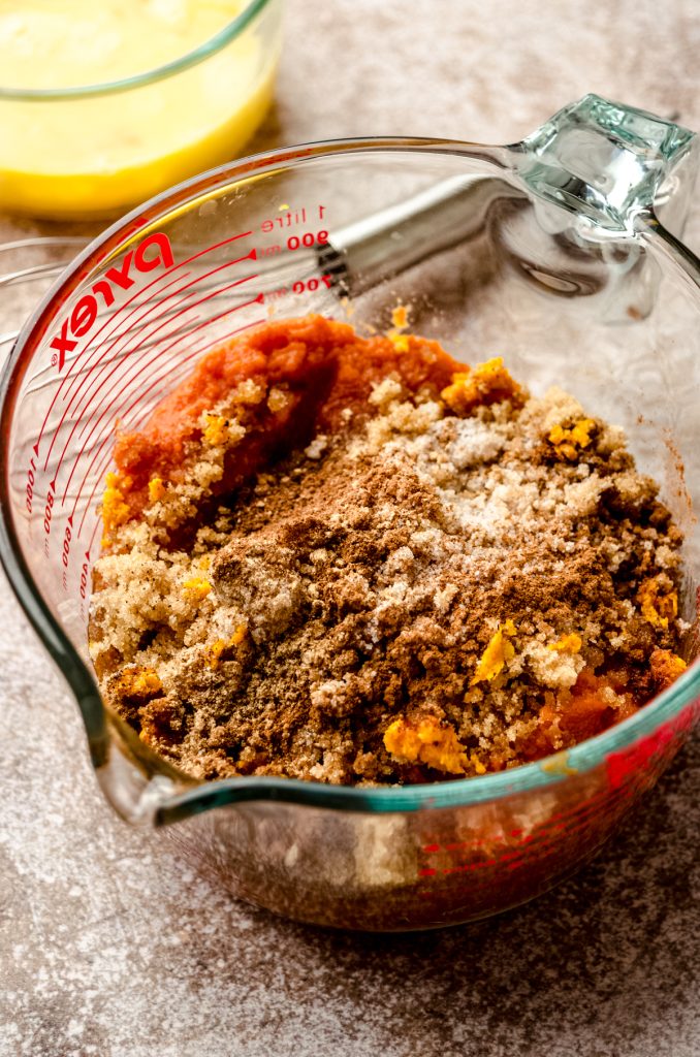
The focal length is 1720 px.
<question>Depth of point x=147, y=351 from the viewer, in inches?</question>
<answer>approx. 17.1 inches</answer>
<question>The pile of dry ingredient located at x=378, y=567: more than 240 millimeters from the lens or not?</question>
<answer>yes</answer>
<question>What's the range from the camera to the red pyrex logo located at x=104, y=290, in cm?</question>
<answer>approx. 40.3 centimeters</answer>
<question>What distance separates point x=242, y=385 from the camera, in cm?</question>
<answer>approx. 41.8 centimeters</answer>
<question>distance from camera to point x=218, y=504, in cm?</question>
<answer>approx. 41.4 centimeters</answer>
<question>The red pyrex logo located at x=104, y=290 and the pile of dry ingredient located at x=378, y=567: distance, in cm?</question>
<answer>approx. 9.2 centimeters</answer>
